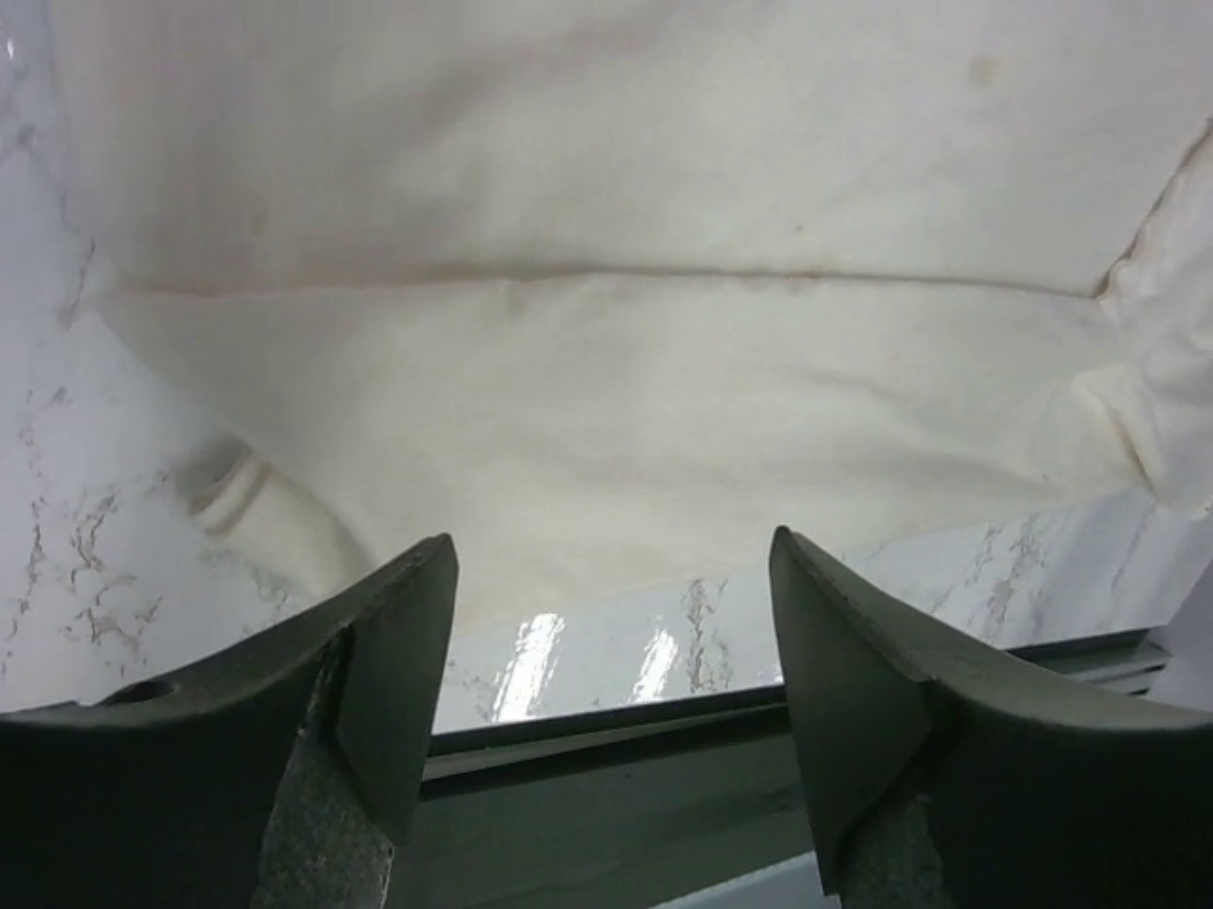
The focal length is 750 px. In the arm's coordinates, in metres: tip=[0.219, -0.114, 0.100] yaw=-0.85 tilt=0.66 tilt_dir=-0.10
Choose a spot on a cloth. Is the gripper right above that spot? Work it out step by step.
Cloth: pixel (613, 288)
Where the gripper would land: (466, 409)
Gap right in the picture ≈ 0.048 m
Gap up in the picture ≈ 0.031 m
Picture right, in the arm's axes = (cos(yaw), sin(yaw)) = (cos(-0.85), sin(-0.85)) = (0.660, -0.751)
Picture up, in the arm's axes = (-sin(yaw), cos(yaw)) = (0.751, 0.660)
Move = gap right · picture right + gap up · picture up = 0.048 · (0.660, -0.751) + 0.031 · (0.751, 0.660) = (0.055, -0.016) m
Goal = tip + move = (0.219, -0.114) + (0.055, -0.016) = (0.274, -0.130) m
Distance to move = √(0.055² + (-0.016)²) = 0.057 m
Lined up (within 0.02 m)? 0.057 ≥ 0.02, so no
